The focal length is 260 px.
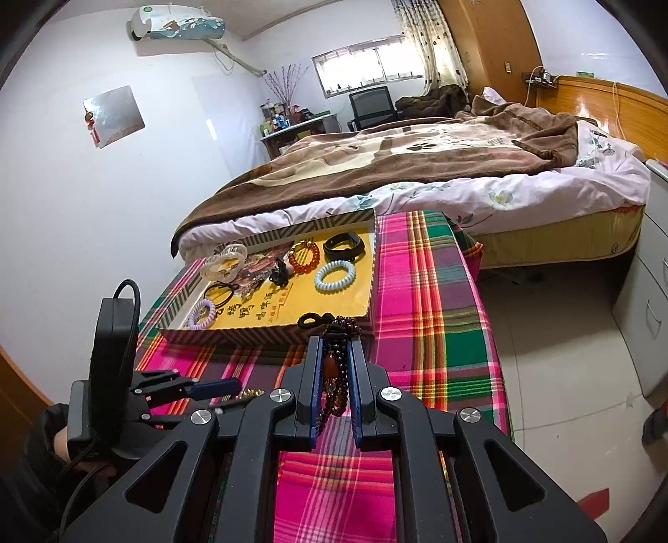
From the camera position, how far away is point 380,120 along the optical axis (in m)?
2.26

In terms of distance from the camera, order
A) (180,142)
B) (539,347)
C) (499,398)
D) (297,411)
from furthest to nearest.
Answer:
(180,142) → (539,347) → (499,398) → (297,411)

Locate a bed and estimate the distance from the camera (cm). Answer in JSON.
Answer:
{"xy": [418, 167], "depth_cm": 74.0}

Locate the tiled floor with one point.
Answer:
(564, 334)

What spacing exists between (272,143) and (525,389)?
2930mm

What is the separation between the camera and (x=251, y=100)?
7.230 ft

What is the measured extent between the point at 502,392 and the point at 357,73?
3.07m

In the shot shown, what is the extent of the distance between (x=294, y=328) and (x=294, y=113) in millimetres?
2910

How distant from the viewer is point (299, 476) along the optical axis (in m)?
0.15

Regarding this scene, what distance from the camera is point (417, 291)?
0.27 meters

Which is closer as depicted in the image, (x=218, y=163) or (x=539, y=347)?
(x=539, y=347)

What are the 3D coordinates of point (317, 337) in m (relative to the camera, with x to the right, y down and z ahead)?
(-0.007, 0.026, 0.113)

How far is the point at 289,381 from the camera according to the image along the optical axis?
3.46 inches

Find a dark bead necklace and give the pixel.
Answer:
(334,376)

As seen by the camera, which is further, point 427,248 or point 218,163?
point 218,163

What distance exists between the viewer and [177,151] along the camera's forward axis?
1455 mm

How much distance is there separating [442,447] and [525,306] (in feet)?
3.09

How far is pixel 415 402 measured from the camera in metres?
0.07

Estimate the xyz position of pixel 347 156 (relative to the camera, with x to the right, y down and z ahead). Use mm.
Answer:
(71, -560, 1070)

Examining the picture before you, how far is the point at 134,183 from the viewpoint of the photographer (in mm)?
1162
